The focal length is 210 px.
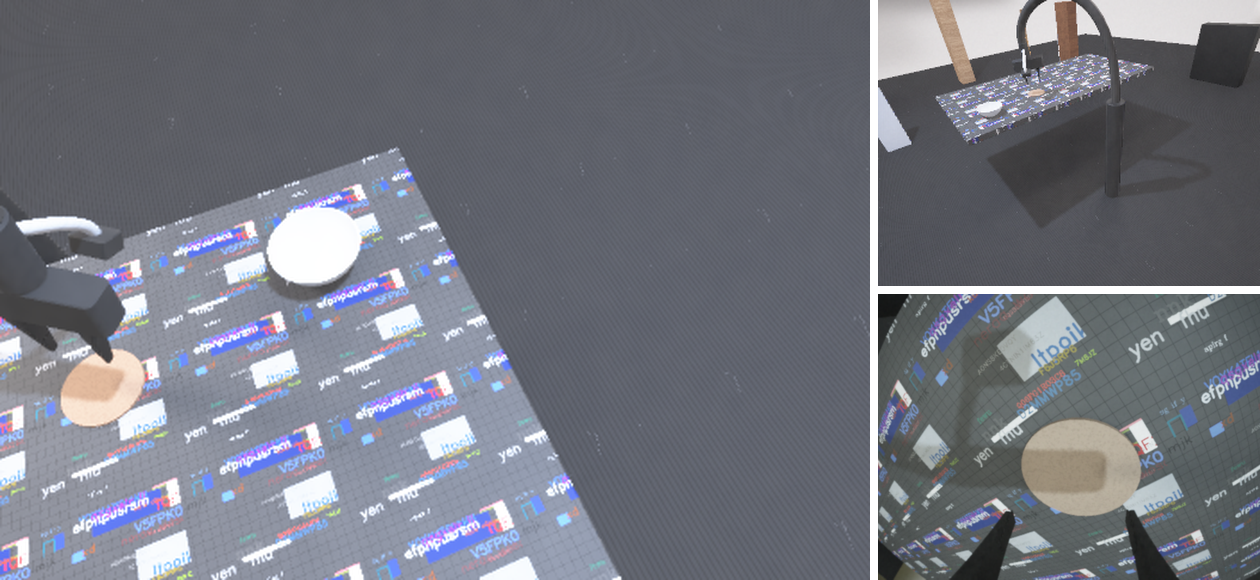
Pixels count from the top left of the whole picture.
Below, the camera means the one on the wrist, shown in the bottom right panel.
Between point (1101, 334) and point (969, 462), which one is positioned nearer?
point (1101, 334)

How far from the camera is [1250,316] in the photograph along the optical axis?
9.2 cm

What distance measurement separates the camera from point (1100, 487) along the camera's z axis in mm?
173

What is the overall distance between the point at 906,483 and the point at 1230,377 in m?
0.384

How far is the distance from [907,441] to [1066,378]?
19.8 cm

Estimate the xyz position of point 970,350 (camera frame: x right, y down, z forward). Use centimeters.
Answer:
(-7.5, -6.5, 13.7)

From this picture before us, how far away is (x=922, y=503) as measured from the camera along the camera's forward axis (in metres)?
0.247

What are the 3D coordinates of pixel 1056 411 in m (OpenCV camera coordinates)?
(-0.010, -0.018, 0.151)

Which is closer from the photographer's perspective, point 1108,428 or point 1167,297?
point 1167,297

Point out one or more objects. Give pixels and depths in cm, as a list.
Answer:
- coaster (1081,467): 16.6 cm

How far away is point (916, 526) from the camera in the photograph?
0.292m

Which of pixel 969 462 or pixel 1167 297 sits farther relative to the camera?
pixel 969 462

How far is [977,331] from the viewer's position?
0.427 ft

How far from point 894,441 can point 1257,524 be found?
0.480 metres

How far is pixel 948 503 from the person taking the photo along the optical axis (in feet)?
0.752

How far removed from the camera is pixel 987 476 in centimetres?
19.3

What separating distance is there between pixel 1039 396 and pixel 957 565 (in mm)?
412

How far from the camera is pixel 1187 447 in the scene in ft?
0.487
